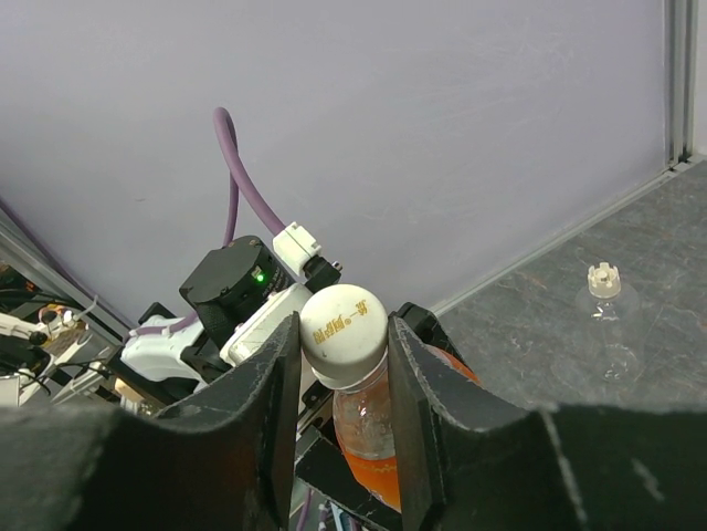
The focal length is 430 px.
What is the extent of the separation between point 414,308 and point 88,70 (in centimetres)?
52.5

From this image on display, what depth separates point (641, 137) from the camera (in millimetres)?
800

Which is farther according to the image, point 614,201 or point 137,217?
point 614,201

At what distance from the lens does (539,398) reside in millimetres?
607

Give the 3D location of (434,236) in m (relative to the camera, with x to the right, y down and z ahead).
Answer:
(0.151, -0.055, 0.787)

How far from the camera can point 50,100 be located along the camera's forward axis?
0.520 metres

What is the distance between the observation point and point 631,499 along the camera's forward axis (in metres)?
0.030

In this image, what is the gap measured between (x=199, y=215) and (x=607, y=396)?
0.625m

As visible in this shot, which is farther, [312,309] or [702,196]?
[702,196]

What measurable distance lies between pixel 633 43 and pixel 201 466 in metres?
0.892

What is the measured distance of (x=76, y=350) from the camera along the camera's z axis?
67.0 centimetres

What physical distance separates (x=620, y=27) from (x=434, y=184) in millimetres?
376

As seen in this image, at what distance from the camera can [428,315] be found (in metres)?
0.213

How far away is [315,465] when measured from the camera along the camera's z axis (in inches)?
7.50

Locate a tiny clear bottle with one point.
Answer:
[607,325]

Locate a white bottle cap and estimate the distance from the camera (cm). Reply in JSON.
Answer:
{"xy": [344, 321], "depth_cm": 13.9}

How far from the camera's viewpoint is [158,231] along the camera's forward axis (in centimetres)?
64.3

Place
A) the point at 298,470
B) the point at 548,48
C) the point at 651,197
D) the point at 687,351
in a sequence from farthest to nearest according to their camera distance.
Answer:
the point at 651,197 → the point at 548,48 → the point at 687,351 → the point at 298,470

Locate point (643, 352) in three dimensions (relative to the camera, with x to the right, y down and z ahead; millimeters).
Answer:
(400, 118, 586)
